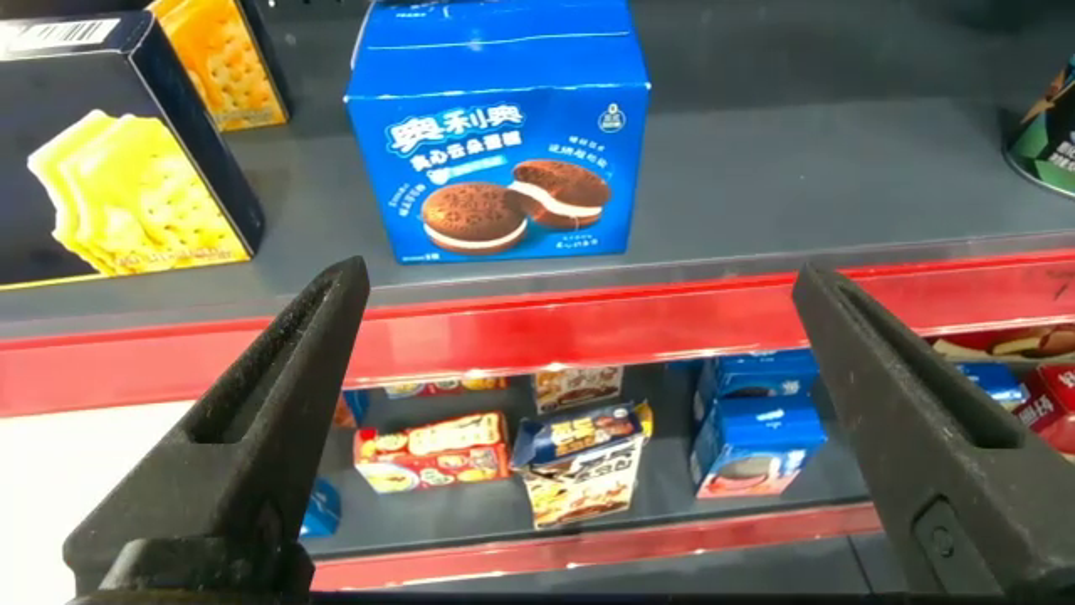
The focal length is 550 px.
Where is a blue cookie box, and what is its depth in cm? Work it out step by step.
Location: (501, 83)
Endpoints: (356, 133), (644, 126)
Size in pixels = √((644 − 356)² + (133 − 126)²) = 288 px
Actual size ≈ 11.3 cm
Depth = focal length × actual size / size in pixels = 550 × 11.3 / 288 = 21.6 cm
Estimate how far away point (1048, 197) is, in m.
0.289
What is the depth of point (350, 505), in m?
0.620
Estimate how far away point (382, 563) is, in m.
0.597
